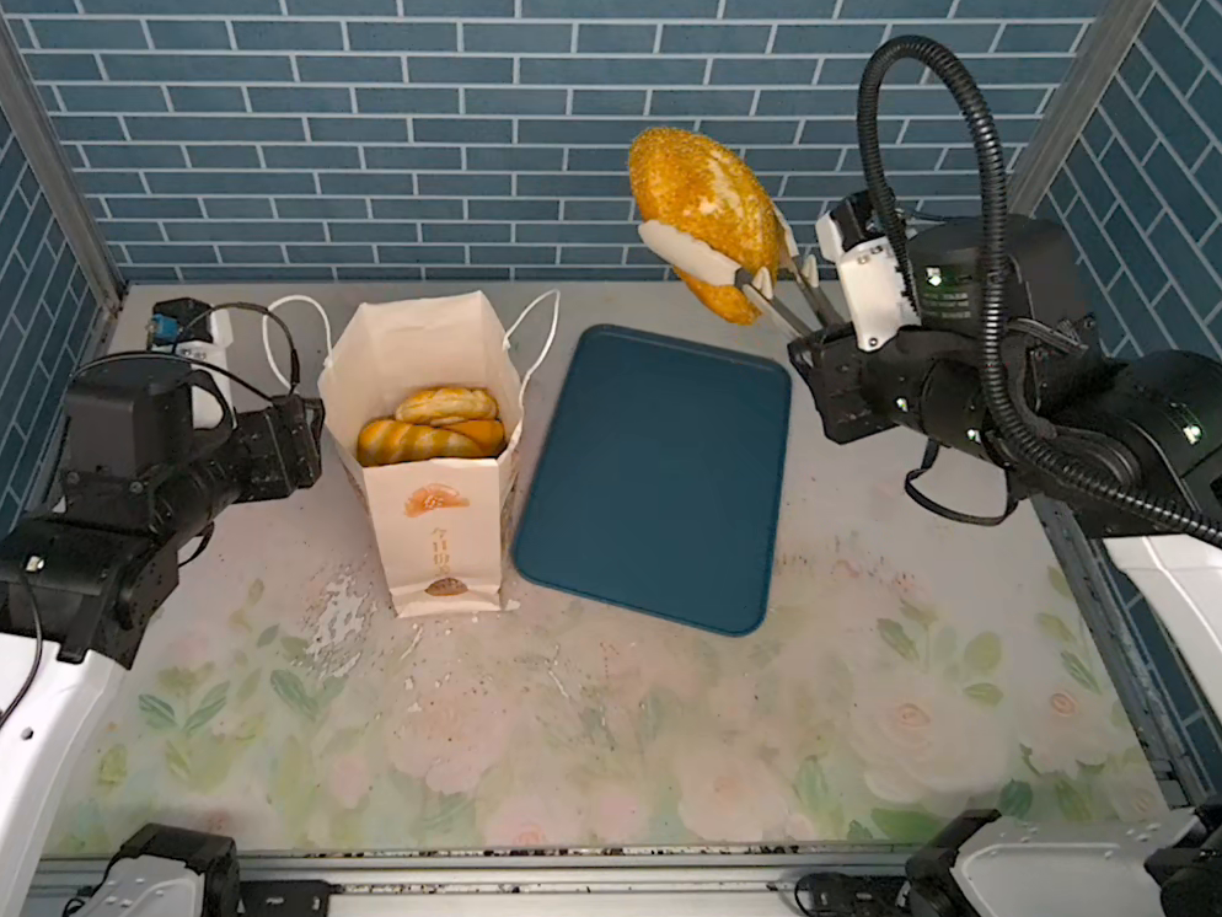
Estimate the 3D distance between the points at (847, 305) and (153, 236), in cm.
98.4
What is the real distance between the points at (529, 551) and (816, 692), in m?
0.32
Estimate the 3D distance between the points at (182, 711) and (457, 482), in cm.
37.9
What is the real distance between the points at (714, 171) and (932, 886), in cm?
55.9
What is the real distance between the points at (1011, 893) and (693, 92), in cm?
81.9
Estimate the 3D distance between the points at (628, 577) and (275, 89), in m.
0.68
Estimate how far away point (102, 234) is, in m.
1.22
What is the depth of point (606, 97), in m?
1.06
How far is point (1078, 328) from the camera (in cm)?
43.2
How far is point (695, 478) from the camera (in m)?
1.03
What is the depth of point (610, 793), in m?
0.83
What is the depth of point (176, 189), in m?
1.17
